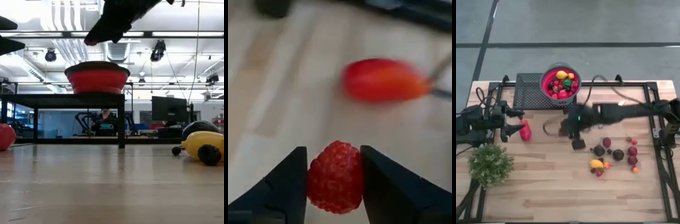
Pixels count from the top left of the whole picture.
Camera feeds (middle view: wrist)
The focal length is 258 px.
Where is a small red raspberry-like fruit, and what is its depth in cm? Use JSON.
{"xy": [336, 177], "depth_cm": 9.5}
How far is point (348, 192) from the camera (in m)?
0.095
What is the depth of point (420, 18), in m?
0.443
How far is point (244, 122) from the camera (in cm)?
32.1
